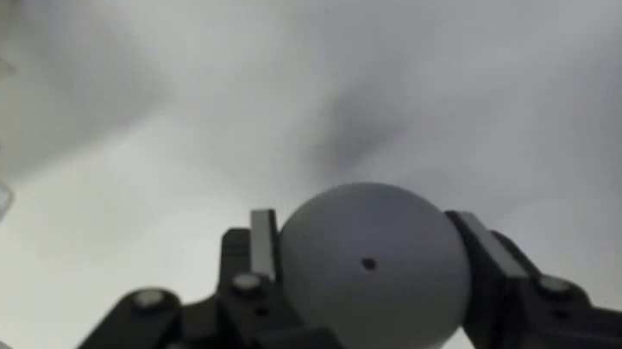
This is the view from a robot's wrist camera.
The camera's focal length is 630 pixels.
<question>Can you tell how far point (389, 40) is from the camera, in mm?</question>
<answer>164</answer>
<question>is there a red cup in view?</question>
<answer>No, I don't see a red cup anywhere.</answer>
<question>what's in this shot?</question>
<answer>A dark gripper has a rounded grey object with a small dark spot between its fingers, in front of a blurry, pale background.</answer>
<question>At what distance from the camera does the point near (375, 278) appear, in mm?</question>
<answer>156</answer>
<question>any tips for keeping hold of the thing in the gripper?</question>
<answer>Keep steady, even pressure from both sides, since its rounded shape could slip out.</answer>
<question>Depth comparison between point (336, 239) and point (62, 217): which is farther?</question>
<answer>point (62, 217)</answer>
